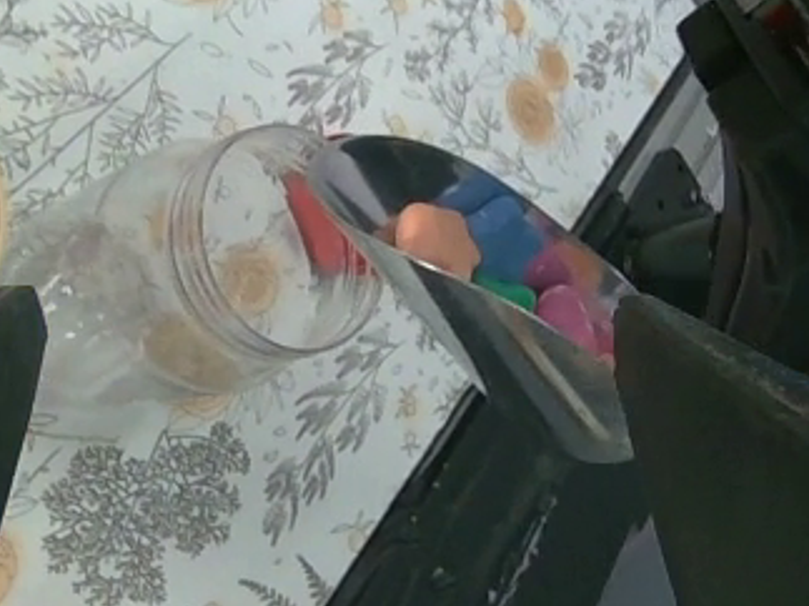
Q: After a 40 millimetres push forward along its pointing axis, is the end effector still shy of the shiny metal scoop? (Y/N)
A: N
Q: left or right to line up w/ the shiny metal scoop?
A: right
